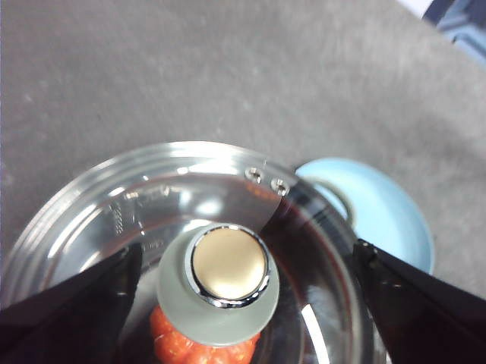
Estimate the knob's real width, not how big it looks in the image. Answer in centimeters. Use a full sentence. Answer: The physical width of the knob comes out to 7.0 centimetres.
